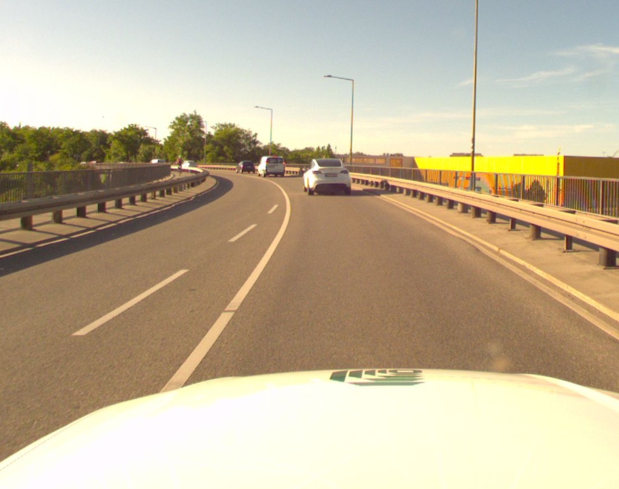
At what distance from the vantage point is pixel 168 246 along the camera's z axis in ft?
35.0

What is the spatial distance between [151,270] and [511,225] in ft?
22.5

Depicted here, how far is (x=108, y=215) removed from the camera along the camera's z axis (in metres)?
16.0

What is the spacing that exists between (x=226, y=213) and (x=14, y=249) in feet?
23.0

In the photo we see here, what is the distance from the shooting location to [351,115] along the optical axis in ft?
159

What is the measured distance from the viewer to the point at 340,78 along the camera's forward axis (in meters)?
47.5

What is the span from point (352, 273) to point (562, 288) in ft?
8.47

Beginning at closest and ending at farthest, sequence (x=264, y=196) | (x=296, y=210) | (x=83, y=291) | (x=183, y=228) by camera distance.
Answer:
1. (x=83, y=291)
2. (x=183, y=228)
3. (x=296, y=210)
4. (x=264, y=196)

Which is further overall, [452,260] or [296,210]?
[296,210]

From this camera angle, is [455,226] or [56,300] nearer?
[56,300]

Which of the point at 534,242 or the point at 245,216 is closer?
the point at 534,242

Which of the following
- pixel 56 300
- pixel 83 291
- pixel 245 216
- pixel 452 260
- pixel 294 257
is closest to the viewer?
pixel 56 300

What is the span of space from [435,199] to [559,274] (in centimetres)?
1323

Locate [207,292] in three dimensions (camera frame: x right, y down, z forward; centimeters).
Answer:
(-114, 51, 681)

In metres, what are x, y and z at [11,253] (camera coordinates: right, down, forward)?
(-5.03, 0.09, 10.40)

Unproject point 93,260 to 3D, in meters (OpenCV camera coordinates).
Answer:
(-3.21, 0.20, 9.08)

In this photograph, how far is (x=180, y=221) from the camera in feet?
50.0

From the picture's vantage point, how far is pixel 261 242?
1069cm

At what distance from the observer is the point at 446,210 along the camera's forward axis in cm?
1538

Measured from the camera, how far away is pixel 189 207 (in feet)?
64.6

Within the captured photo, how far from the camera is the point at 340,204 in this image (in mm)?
19567

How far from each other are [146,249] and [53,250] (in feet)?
5.72

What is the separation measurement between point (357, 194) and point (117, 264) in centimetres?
1662
